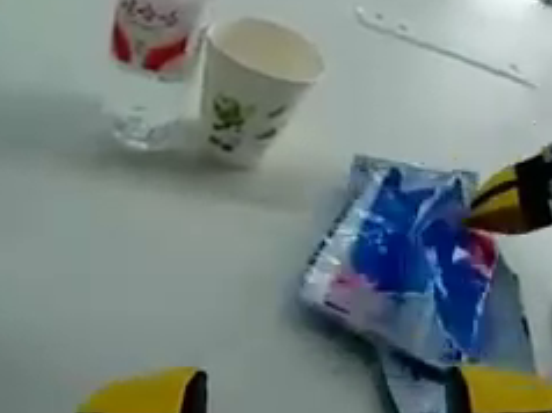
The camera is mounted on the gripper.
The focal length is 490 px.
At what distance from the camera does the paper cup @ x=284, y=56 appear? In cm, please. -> Around 30.9 centimeters
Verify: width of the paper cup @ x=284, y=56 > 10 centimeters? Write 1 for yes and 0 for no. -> 0
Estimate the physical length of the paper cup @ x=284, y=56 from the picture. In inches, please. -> Around 3.6 inches
